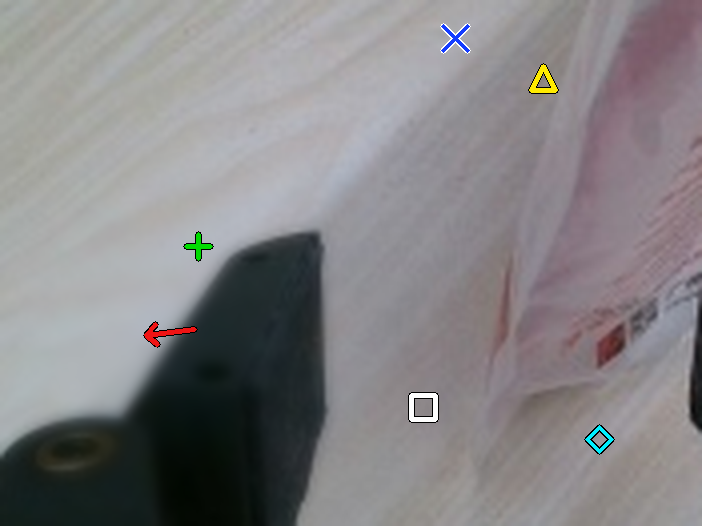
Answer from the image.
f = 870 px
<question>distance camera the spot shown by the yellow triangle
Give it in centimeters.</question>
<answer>Approximately 22.9 centimetres.</answer>
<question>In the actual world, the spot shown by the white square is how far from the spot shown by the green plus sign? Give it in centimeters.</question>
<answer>Approximately 6.5 centimetres.</answer>
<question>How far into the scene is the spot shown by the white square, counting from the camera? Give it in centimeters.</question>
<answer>Approximately 18.8 centimetres.</answer>
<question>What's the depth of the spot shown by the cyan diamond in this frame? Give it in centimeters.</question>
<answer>Approximately 18.2 centimetres.</answer>
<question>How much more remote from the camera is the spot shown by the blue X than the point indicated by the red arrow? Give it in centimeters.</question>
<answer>Approximately 3.7 centimetres.</answer>
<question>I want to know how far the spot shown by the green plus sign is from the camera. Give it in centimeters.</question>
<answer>Approximately 20.9 centimetres.</answer>
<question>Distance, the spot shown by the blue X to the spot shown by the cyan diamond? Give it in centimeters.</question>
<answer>Approximately 11.5 centimetres.</answer>
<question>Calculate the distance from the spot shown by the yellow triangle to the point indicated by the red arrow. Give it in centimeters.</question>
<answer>Approximately 12.0 centimetres.</answer>
